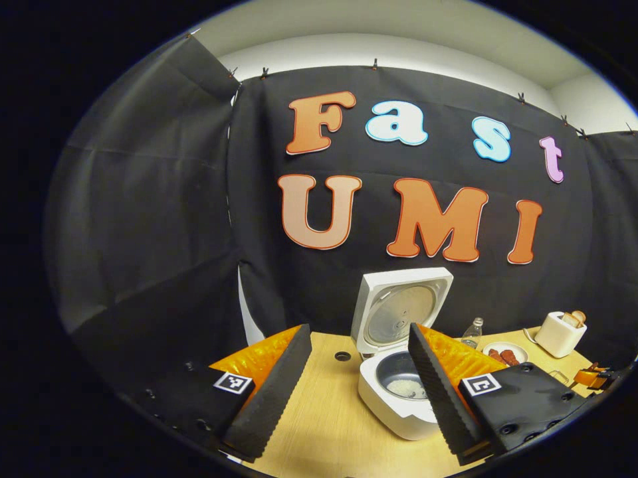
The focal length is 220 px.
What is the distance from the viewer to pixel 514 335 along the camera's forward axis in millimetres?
536

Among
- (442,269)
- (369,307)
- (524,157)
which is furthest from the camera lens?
(524,157)

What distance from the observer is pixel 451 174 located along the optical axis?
615 mm

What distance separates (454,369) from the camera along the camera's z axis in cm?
6.9

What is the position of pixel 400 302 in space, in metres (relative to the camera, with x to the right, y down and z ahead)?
(0.166, 0.152, 0.400)

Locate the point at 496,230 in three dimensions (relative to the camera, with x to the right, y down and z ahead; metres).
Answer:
(0.660, -0.040, 0.591)

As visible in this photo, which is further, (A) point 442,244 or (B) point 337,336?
(B) point 337,336

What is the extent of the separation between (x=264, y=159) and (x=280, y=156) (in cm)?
9.5

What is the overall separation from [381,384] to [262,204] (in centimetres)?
84.8

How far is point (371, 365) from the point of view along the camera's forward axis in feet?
1.305

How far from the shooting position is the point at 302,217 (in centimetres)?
82.2

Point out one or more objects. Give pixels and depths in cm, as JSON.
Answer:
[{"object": "dark inner pot", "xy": [398, 372], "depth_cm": 42.4}]

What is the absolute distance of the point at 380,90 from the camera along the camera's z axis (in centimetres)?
64.0

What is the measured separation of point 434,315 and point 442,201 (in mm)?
445

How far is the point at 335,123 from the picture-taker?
713mm

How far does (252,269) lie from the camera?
0.948m

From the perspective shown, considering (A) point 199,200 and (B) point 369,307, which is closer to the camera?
(B) point 369,307

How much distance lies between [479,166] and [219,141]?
1081mm
